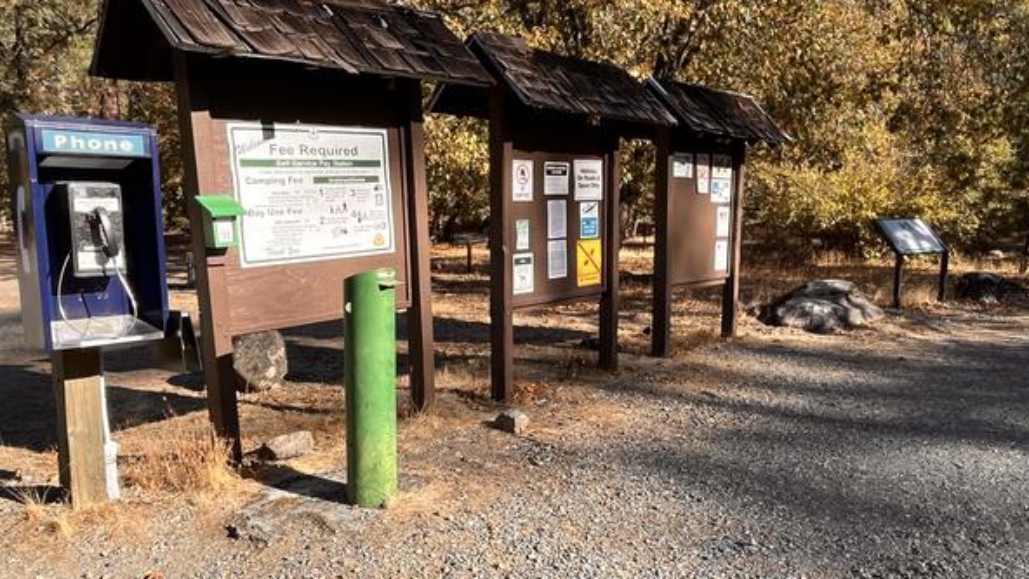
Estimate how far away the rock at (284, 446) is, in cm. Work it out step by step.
Endpoints: (254, 454), (314, 439)
True span ≈ 37.0 cm
Apparent span = √((314 - 254)² + (454 - 439)²) = 62 px
Focal length ≈ 830 px
Depth = focal length · true span / apparent span = 830 · 37.0 / 62 = 495.3 cm
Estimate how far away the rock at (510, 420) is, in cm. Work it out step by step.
Endpoints: (492, 421), (529, 421)
True span ≈ 25.5 cm
Apparent span = 529 - 492 = 37 px
Depth = focal length · true span / apparent span = 830 · 25.5 / 37 = 572.0 cm
